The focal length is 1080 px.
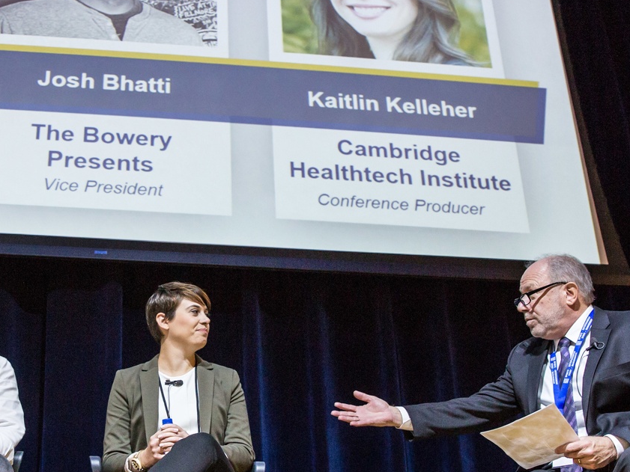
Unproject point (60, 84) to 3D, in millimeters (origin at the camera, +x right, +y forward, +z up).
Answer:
(-853, 3536, 507)

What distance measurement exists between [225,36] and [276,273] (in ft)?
2.88

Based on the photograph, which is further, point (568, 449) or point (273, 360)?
point (273, 360)

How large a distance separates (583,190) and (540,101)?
0.37m

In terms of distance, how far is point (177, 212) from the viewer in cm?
342

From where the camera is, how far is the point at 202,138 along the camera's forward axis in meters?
3.56

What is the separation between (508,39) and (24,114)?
5.93 feet

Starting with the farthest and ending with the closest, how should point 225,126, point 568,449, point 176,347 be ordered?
point 225,126 → point 176,347 → point 568,449

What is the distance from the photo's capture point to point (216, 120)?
3605mm

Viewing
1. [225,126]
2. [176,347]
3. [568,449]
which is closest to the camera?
[568,449]

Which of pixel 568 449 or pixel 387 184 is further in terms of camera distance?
pixel 387 184

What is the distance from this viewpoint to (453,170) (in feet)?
12.1

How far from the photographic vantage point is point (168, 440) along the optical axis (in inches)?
105

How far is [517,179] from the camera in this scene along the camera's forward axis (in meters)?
3.75

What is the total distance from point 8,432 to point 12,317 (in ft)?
2.94

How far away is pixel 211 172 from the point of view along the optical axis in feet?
11.5

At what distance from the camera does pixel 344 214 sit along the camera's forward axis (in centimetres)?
354

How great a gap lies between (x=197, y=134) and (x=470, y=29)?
1159 mm

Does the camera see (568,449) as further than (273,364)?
No

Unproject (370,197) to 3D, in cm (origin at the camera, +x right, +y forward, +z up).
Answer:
(18, 358, 13)

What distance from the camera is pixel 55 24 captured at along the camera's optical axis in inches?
144

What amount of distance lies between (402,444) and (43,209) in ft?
4.91

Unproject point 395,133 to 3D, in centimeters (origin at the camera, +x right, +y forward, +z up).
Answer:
(27, 371, 35)
